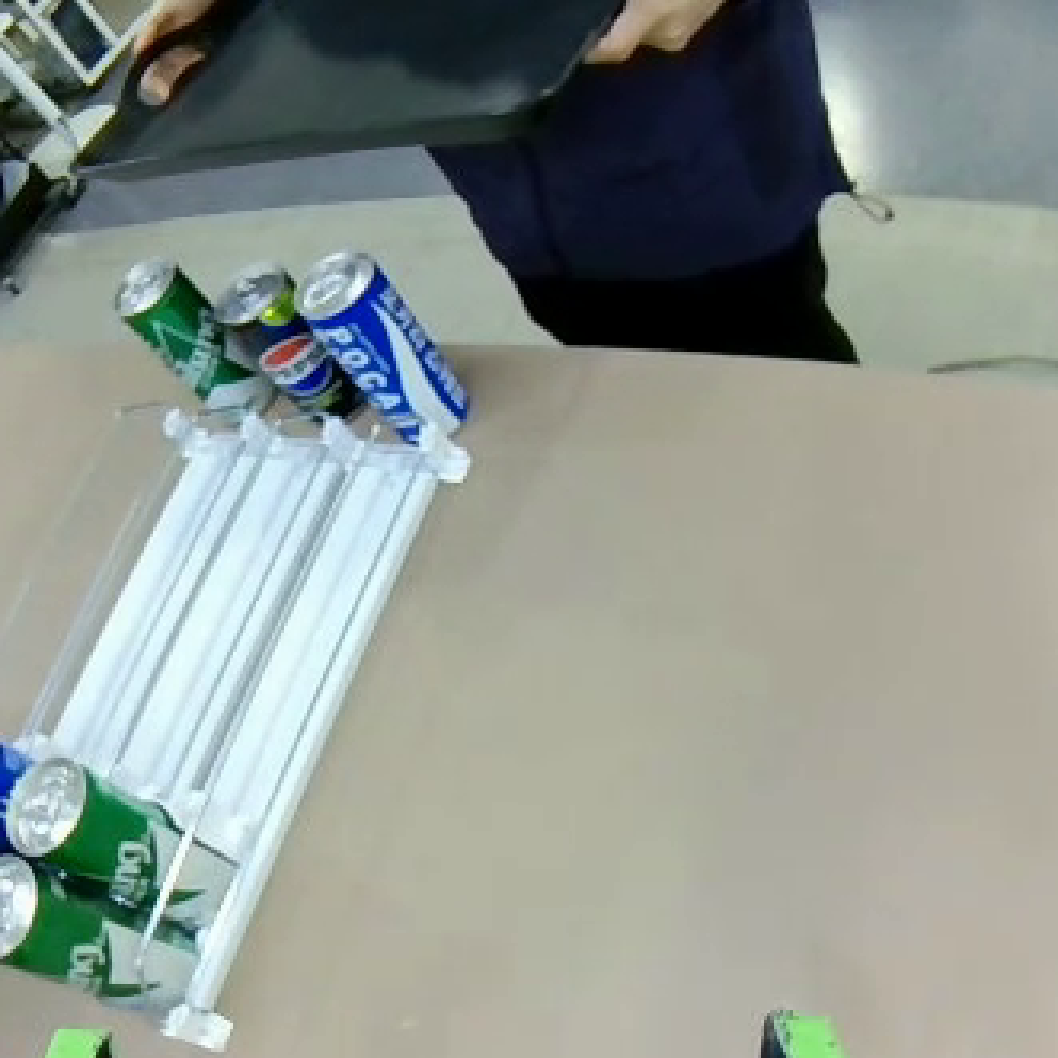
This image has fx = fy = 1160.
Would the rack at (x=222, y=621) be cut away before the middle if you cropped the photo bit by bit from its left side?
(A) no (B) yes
B
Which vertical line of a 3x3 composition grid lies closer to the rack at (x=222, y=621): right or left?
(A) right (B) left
B
